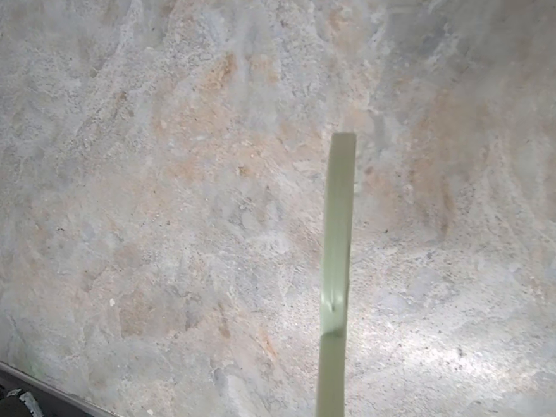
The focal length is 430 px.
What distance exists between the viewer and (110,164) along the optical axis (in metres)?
0.389

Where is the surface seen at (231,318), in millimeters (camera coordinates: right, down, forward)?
(-37, 86, 341)

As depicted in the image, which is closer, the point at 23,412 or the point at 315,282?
the point at 315,282

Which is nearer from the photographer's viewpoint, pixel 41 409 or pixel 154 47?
pixel 154 47

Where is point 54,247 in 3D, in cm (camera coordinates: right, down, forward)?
(-22.5, 4.2, 45.4)

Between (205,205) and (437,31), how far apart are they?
191mm

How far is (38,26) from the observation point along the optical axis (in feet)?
1.340

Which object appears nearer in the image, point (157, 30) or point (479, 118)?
point (479, 118)

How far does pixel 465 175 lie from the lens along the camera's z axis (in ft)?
0.770

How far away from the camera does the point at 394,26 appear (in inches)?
9.80

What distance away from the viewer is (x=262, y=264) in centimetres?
31.7

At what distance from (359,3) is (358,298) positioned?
16.0cm

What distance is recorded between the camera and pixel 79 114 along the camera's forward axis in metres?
0.400

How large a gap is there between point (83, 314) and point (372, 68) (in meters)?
0.364

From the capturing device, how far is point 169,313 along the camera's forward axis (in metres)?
0.379

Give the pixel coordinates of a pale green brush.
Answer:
(334,287)

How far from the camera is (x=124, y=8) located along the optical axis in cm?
35.3

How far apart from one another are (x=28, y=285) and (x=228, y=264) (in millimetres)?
291
